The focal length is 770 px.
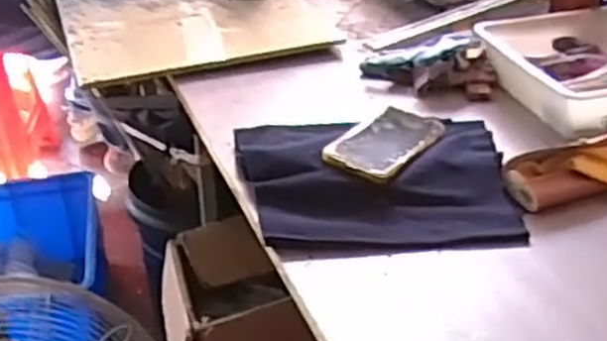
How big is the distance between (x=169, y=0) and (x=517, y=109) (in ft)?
1.947

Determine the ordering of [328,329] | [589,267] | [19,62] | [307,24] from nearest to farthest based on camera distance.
1. [328,329]
2. [589,267]
3. [307,24]
4. [19,62]

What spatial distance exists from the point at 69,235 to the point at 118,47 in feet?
2.039

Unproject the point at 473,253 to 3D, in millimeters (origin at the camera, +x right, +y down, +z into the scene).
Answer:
(161, 79, 738)

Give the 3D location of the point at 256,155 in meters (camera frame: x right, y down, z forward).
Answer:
(-0.050, -0.016, 0.816)

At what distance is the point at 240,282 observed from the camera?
120.2cm

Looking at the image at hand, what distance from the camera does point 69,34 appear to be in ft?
3.750

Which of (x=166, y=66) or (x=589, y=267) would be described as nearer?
(x=589, y=267)

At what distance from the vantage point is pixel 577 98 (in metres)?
0.885

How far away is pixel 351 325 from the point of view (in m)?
0.659

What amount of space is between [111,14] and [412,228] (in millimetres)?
677

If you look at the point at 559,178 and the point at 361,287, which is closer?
the point at 361,287

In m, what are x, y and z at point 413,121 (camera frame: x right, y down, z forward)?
(0.125, -0.056, 0.891)

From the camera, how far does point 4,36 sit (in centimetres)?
161.5

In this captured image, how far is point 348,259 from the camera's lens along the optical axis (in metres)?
0.731

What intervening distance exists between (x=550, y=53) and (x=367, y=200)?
409mm

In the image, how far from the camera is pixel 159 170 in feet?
4.284

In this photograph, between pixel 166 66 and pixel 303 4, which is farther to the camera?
pixel 303 4

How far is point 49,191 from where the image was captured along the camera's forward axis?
1574mm

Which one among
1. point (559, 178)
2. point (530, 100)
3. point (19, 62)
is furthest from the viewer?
point (19, 62)

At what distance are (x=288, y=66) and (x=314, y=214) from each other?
1.190ft

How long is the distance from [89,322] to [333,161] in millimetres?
467

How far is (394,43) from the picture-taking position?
1.137m
